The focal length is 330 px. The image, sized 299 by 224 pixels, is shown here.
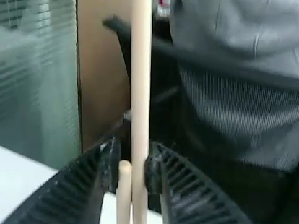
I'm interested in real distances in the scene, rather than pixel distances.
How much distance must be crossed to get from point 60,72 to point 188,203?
3.311 ft

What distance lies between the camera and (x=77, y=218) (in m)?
0.090

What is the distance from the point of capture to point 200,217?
3.60 inches

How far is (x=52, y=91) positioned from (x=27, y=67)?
5.31 inches

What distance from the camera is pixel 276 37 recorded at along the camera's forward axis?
59.6cm

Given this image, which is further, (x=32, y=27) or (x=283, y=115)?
(x=32, y=27)

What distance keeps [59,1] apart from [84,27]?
14.1cm

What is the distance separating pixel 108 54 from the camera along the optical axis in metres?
1.021

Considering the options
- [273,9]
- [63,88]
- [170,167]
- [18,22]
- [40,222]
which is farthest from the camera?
[63,88]

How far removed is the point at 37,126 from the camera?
102.3 centimetres

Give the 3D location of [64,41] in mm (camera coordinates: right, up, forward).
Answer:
(-270, 224, 1027)

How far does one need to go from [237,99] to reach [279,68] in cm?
9.6

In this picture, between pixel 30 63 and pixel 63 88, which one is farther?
pixel 63 88

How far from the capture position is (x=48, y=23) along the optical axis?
3.104ft

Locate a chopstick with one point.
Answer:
(142,35)

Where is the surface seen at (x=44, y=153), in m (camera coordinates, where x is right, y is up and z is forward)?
(-0.349, -0.138, 1.090)

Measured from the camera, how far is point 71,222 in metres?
0.088

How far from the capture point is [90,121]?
3.473ft
